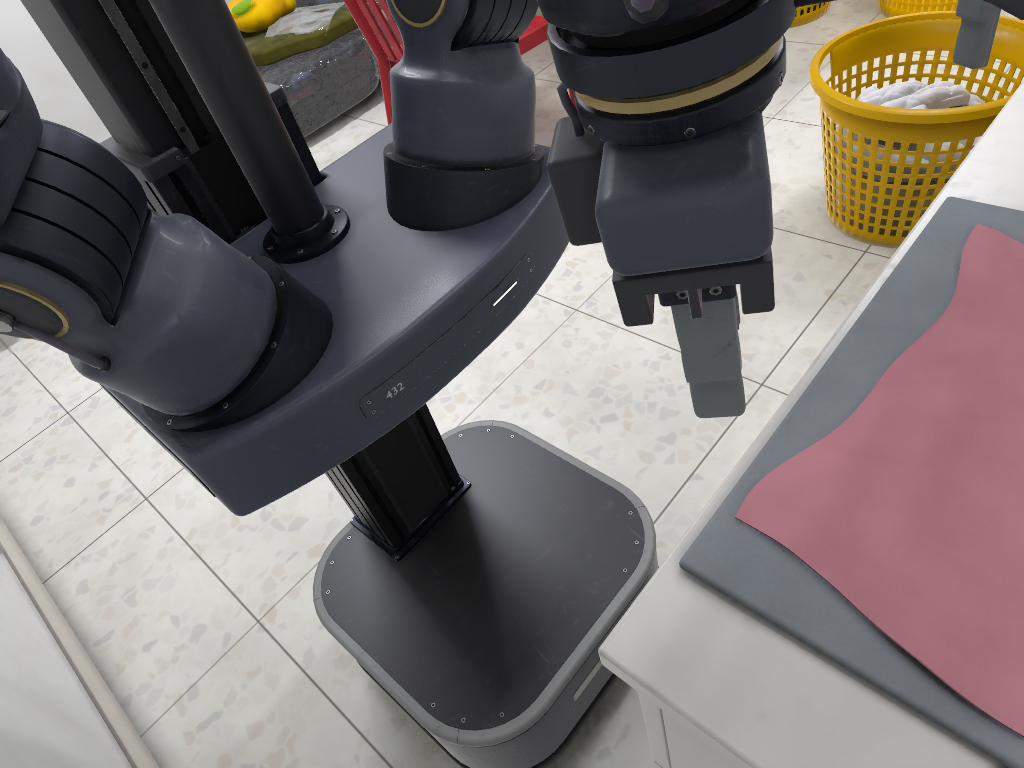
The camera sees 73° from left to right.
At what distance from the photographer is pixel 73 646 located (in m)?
1.403

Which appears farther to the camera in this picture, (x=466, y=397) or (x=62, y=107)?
(x=62, y=107)

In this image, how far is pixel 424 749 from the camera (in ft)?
3.838

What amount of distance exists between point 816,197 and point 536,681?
1.594 meters

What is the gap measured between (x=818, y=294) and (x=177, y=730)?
1.674 meters

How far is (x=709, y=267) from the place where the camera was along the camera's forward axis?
203 millimetres

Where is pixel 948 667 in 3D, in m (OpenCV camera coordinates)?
(0.218, 0.141, 0.344)

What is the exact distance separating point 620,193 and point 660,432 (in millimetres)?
1361

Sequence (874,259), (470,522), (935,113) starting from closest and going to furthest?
(470,522) < (935,113) < (874,259)

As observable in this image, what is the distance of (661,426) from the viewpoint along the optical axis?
152.2cm

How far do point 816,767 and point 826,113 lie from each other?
5.417ft

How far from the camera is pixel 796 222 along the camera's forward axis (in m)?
1.892

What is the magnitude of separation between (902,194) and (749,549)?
1.574 metres

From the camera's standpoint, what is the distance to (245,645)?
4.512ft

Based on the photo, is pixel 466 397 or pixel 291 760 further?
pixel 466 397

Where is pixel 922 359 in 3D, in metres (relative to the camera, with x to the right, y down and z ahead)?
(0.283, -0.017, 0.476)

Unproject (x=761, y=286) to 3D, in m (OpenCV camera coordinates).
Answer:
(0.073, -0.029, 0.203)

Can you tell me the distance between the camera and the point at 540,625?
1.011 metres

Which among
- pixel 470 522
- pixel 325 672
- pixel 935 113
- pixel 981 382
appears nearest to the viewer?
pixel 981 382

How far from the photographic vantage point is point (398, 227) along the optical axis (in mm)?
667

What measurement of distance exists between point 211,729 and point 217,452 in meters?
1.016

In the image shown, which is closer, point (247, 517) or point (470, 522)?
point (470, 522)

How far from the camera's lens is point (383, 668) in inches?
40.04
